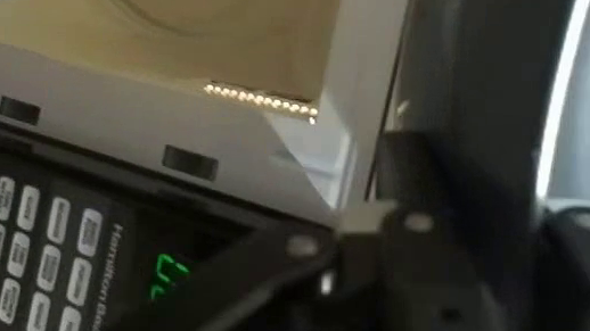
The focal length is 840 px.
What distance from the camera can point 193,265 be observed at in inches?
11.15

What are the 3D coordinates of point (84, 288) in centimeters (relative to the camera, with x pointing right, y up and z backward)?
(-7.7, -4.5, -30.8)

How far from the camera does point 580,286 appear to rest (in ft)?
0.370

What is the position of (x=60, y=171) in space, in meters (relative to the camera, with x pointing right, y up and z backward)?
(-0.090, -0.002, -0.320)

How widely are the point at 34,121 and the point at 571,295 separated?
30.6 cm

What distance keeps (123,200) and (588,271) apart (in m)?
0.212

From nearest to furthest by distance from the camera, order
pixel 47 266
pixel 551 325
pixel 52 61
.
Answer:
1. pixel 551 325
2. pixel 47 266
3. pixel 52 61

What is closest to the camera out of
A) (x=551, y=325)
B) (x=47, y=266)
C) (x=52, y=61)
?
(x=551, y=325)

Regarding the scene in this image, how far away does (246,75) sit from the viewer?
53.9 centimetres

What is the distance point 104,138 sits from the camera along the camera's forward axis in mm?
355

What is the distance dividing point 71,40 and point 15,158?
0.124 meters

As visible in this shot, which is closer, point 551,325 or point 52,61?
point 551,325

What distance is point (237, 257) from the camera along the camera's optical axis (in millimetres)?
119

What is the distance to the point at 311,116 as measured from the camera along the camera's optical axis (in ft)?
0.986

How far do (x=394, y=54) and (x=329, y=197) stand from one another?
5.5 centimetres

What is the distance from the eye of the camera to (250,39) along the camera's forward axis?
55.4 centimetres

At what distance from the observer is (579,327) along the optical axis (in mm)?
114

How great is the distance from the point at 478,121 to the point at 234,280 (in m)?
0.052

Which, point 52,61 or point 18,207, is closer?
point 18,207

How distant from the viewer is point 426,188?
0.141m

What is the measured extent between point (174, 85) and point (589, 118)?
188mm

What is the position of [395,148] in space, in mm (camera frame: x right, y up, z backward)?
(19, 3, -158)

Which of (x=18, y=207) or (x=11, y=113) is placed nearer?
(x=18, y=207)
